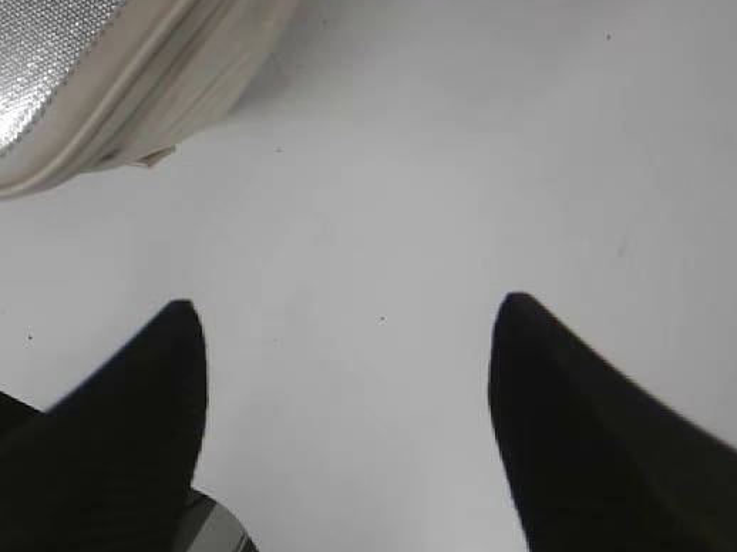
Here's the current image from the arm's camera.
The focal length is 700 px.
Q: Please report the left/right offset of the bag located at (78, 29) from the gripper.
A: 69 mm left.
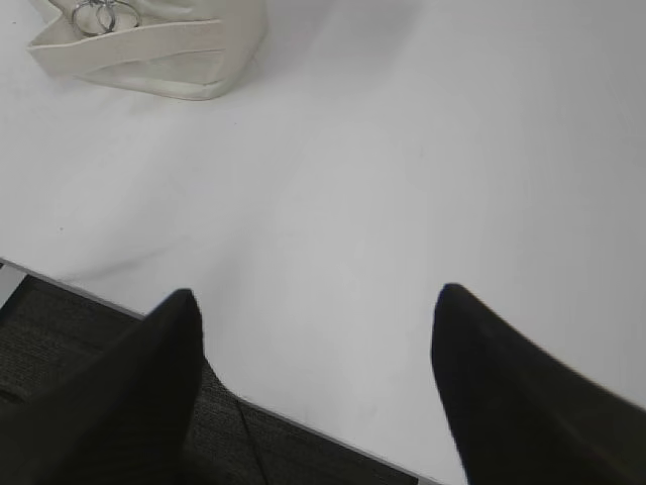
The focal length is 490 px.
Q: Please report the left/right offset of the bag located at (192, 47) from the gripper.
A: 94 mm left.
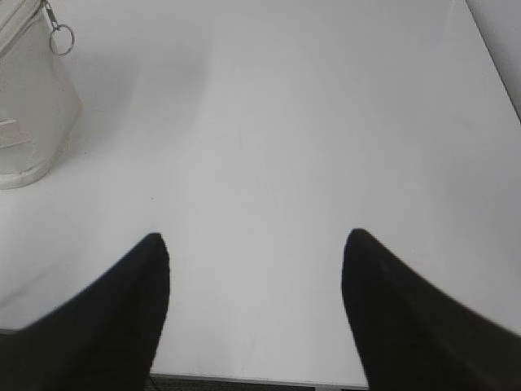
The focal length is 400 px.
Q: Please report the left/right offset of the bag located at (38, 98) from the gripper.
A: 199 mm left.
